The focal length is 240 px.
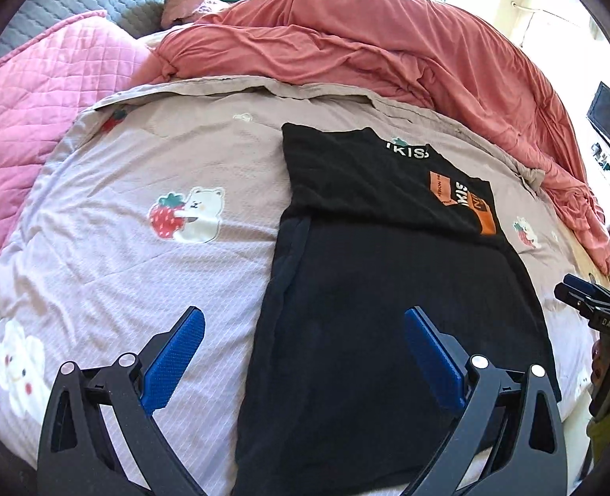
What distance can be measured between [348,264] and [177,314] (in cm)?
15.8

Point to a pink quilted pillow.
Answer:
[45, 89]

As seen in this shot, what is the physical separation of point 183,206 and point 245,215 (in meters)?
0.073

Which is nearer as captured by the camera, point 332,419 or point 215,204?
point 332,419

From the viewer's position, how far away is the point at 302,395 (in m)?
0.148

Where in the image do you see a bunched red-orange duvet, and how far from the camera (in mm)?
[382, 46], 414 mm

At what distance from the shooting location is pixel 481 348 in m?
0.194

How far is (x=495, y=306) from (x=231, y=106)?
516mm

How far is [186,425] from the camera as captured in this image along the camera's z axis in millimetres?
126

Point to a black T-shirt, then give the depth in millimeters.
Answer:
(382, 308), 205 millimeters

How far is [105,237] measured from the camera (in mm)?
201

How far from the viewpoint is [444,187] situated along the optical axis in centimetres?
33.5

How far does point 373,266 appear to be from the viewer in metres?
0.230

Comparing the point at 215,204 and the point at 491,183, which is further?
the point at 491,183

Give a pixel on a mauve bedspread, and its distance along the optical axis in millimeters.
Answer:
(144, 268), 193 millimeters

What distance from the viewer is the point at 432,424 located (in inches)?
5.71

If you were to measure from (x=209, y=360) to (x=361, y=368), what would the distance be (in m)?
0.116

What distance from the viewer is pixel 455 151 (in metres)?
0.446

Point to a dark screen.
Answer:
[604,113]

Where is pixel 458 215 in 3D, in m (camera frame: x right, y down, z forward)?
(0.225, -0.047, 0.305)

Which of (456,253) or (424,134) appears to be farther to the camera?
(424,134)

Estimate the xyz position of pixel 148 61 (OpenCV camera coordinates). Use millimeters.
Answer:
(-397, -472, 385)
